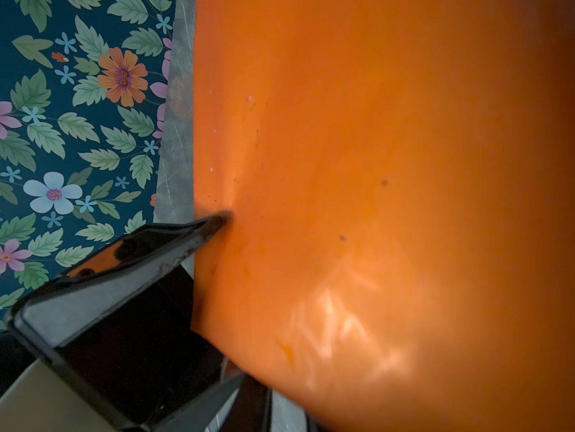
Any idea how far the spot at (x=64, y=206) is from the spot at (x=291, y=23) in inches?

I get 27.2 inches.

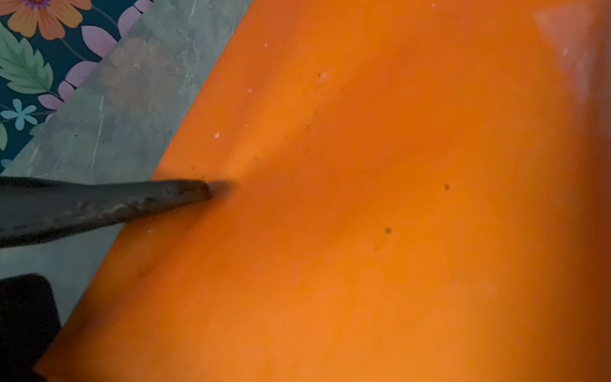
Any idea how far the spot at (x=490, y=285) is from the paper at (x=397, y=171) in inches?

I get 1.2 inches.

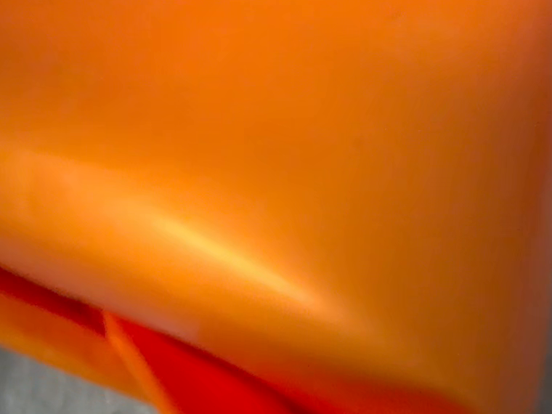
Any idea how far the spot at (x=147, y=30) is from the paper at (x=197, y=51) in inches?

I get 0.4 inches.

